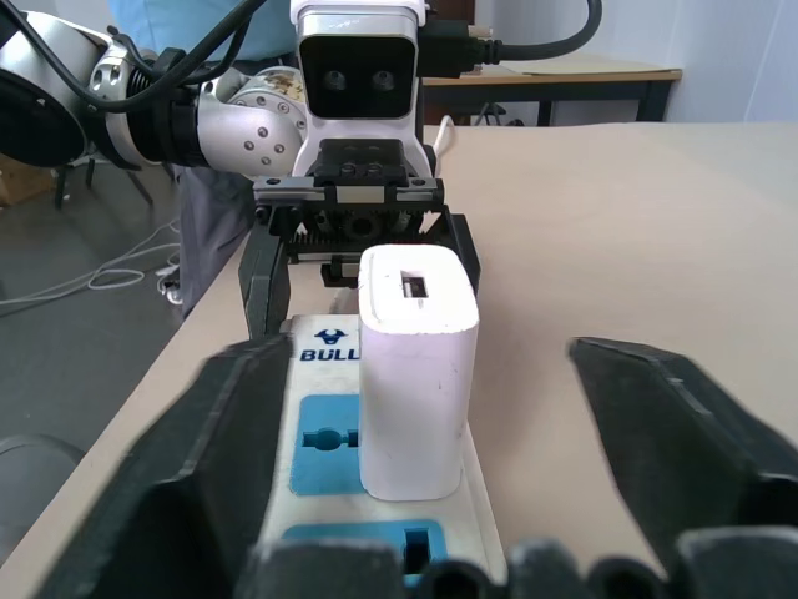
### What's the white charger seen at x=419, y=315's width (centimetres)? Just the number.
2.3

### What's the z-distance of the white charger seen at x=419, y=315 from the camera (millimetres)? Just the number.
98

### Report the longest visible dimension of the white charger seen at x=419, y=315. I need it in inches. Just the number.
2.3

